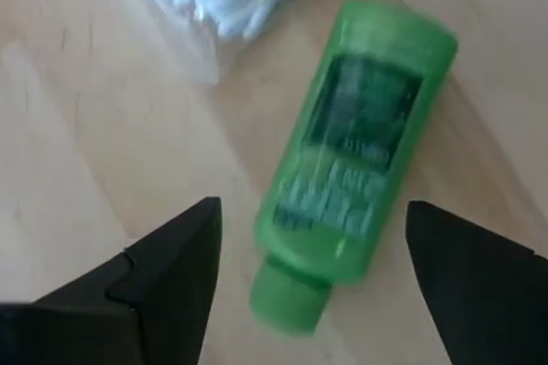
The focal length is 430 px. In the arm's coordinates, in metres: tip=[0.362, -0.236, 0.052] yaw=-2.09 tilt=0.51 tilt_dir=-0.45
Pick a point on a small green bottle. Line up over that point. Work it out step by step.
Small green bottle: pixel (352, 152)
Going straight down, the gripper lands at: (313, 216)
Error right in the image ≈ 0.011 m
Error up in the image ≈ 0.018 m
Image right, in the arm's axes = (cos(yaw), sin(yaw)) = (cos(-2.09), sin(-2.09)) = (-0.496, -0.868)
Image up, in the arm's axes = (-sin(yaw), cos(yaw)) = (0.868, -0.496)
Move = error right × image right + error up × image up = 0.011 × (-0.496, -0.868) + 0.018 × (0.868, -0.496) = (0.010, -0.018) m
Target = tip + move = (0.362, -0.236) + (0.010, -0.018) = (0.372, -0.254) m
Distance to move = √(0.010² + (-0.018)²) = 0.021 m
Lined up to begin with (within 0.02 m)? 0.021 ≥ 0.02, so no
